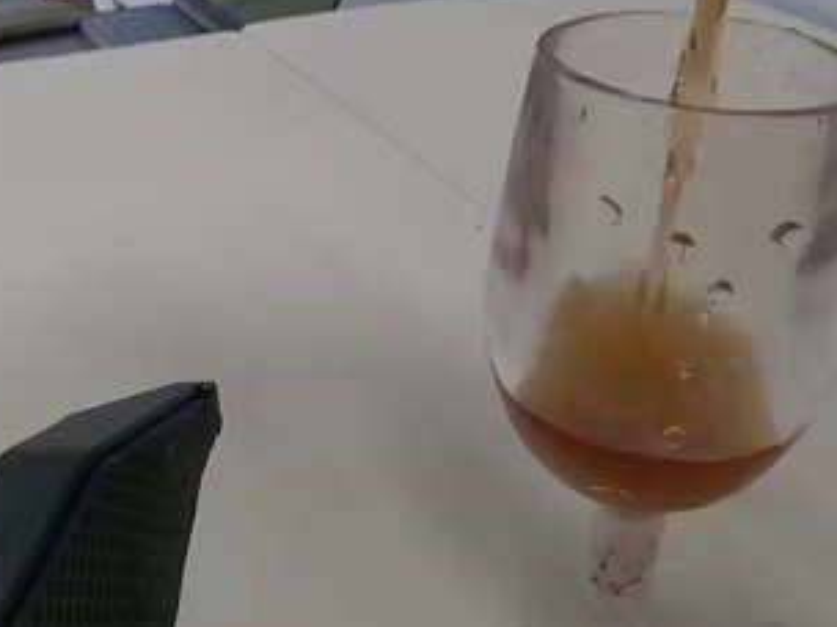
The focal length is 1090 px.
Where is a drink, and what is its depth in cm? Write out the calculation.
Pixel: (642, 402)
Edges: (546, 332), (761, 475)
Apparent span = √((761 - 546)² + (475 - 332)²) = 258 px
Actual span ≈ 4.9 cm
Distance = focal length · actual span / apparent span = 1090 · 4.9 / 258 = 20.7 cm
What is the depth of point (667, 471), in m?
0.198
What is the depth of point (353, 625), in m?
0.298
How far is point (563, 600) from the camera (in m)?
0.310
